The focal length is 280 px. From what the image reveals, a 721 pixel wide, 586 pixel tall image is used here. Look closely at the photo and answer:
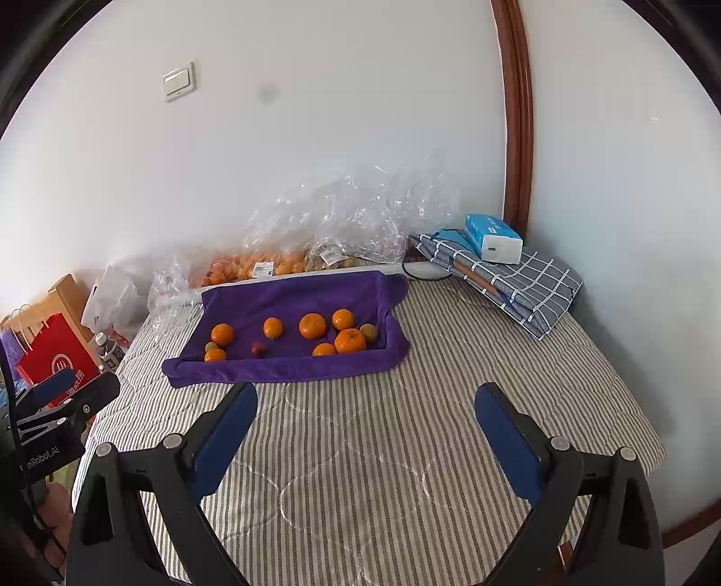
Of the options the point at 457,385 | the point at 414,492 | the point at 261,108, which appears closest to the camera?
the point at 414,492

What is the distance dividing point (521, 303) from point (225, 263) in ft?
2.096

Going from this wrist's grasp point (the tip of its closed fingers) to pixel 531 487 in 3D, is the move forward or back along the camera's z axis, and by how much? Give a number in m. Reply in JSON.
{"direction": "back", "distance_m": 0.073}

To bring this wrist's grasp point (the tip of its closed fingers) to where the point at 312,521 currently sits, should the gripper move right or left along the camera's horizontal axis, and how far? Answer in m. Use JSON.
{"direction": "left", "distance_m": 0.056}

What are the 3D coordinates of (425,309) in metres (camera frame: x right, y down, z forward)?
(0.103, 0.007, 0.472)

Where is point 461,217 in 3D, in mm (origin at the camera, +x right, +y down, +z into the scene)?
(249, -231, 672)

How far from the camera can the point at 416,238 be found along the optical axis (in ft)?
1.785

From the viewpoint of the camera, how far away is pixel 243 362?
35.6cm

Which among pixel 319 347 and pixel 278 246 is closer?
pixel 319 347

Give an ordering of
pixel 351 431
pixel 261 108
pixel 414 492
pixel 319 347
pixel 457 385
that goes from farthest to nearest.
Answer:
pixel 261 108 > pixel 319 347 > pixel 457 385 > pixel 351 431 > pixel 414 492

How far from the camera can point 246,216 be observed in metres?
0.610

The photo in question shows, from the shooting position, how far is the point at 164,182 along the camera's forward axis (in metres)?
0.519

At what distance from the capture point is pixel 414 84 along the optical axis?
47.9cm

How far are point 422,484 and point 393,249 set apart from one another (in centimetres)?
40.1

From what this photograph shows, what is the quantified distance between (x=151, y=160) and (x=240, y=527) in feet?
2.575

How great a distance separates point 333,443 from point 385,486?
79 millimetres

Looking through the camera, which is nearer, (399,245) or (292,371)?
(292,371)

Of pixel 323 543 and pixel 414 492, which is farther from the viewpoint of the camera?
pixel 414 492

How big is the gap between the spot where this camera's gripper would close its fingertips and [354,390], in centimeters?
23.6

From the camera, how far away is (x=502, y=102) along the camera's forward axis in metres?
0.502

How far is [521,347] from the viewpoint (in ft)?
1.240

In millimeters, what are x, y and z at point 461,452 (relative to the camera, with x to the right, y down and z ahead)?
(107, 163, 267)

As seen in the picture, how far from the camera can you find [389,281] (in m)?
0.501

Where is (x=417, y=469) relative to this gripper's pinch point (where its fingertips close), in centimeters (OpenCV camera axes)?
(5.4, 13.9, 12.7)

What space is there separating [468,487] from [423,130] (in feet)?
2.225

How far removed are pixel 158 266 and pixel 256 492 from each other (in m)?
0.558

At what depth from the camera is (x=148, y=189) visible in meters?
0.517
